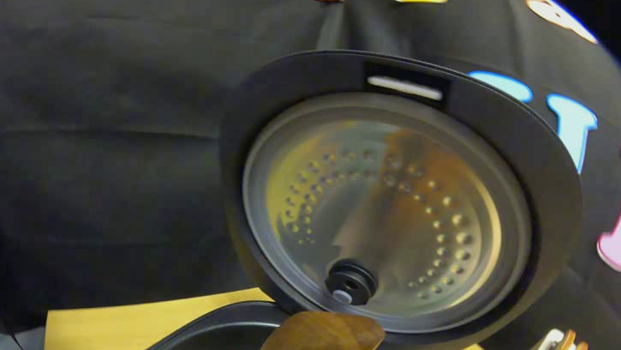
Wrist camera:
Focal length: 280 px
how far apart the spot at 98,215 and the spot at 60,236
Use centimetres. Roughly is fine. 16
Give me the direct distance from the spot at 124,279 to the spot at 370,45. Use centimetres. Roughly is fine. 122
What distance separates the spot at 370,45 from the camera? Use centimetres. Roughly is fine. 74
Where along the depth axis is the spot at 60,236, counting from the camera? Use centimetres. Roughly is fine. 56
The spot at 72,195: less than 90 cm from camera? Yes or no? Yes.
Camera-to-spot at 188,126 range? Use centimetres. Roughly is fine. 81
How far is the spot at 124,279 from where the picture was taken? Use centimetres. Roughly is fine. 76
What's the depth of the spot at 160,118 in this frame? Use centimetres. Roughly is fine. 74
